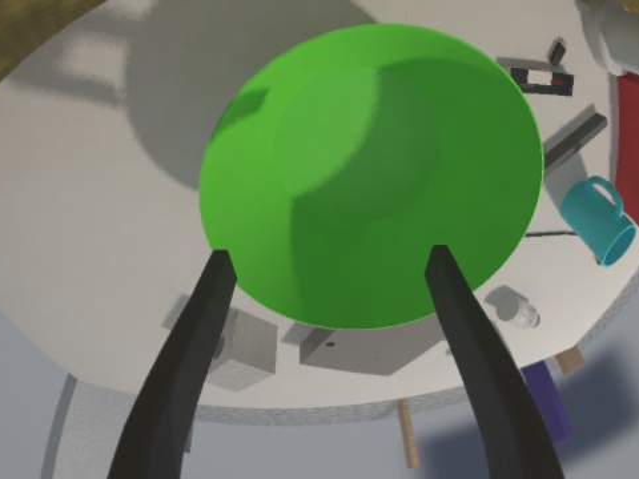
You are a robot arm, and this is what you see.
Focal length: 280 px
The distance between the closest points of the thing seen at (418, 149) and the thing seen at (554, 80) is 0.063 m.
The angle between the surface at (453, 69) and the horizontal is 77 degrees.
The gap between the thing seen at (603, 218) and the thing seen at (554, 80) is 0.101 m.
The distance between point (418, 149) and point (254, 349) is 0.306 m.
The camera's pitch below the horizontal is 50 degrees.
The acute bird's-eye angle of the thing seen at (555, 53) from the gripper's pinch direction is 66 degrees.
